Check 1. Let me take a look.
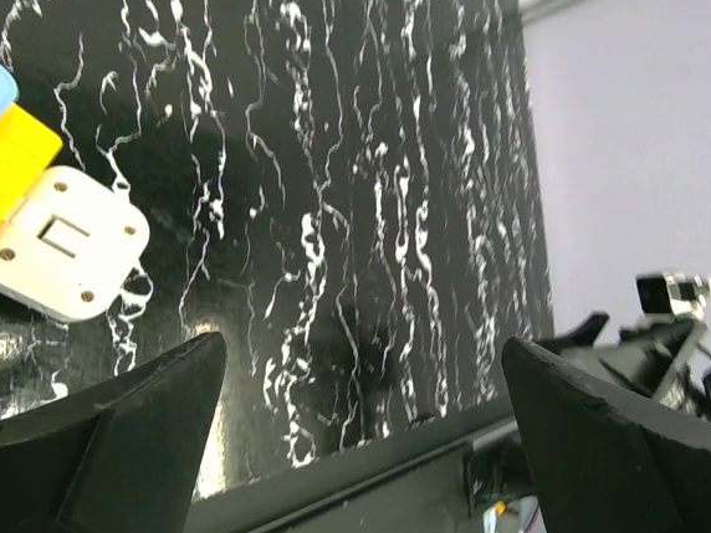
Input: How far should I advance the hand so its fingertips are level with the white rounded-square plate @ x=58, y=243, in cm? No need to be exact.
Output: About 7cm.
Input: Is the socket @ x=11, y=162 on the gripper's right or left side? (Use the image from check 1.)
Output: Left.
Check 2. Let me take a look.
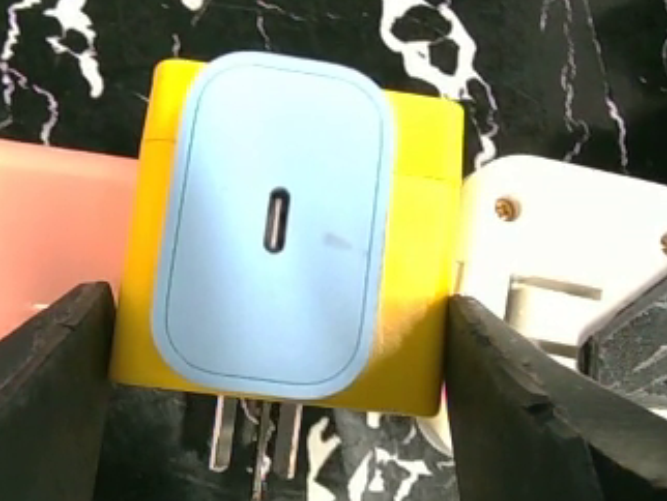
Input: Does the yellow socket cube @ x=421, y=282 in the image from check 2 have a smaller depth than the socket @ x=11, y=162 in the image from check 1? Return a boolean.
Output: True
